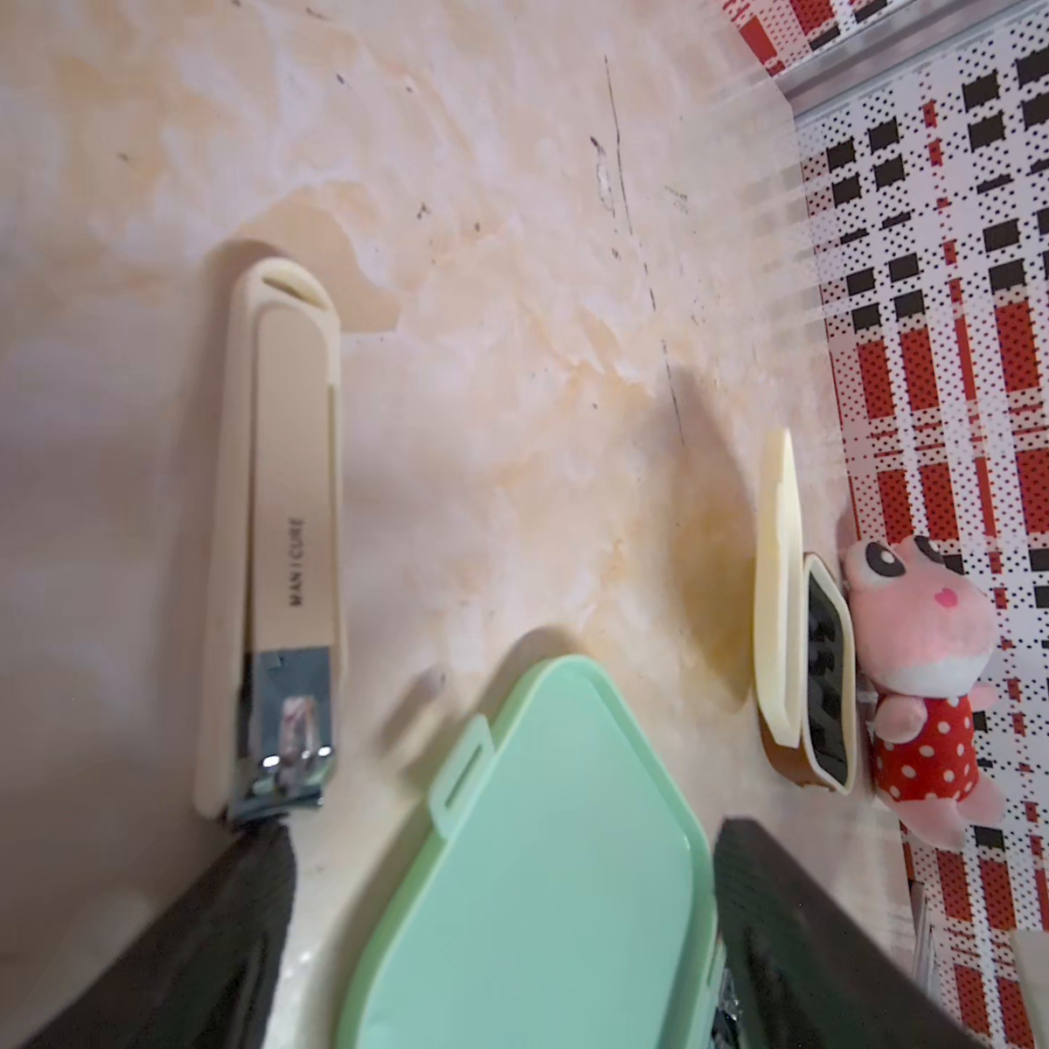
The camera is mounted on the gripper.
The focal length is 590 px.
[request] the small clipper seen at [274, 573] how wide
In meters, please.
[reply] Around 0.020 meters
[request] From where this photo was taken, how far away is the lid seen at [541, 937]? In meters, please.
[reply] Around 0.144 meters
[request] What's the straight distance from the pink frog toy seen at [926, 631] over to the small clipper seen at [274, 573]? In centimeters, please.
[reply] Around 45.7 centimeters
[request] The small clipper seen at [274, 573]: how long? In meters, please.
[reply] Around 0.090 meters
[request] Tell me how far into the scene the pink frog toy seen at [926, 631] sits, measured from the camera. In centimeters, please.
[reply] Around 40.4 centimeters
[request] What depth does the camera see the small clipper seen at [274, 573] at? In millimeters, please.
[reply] Around 95 millimeters
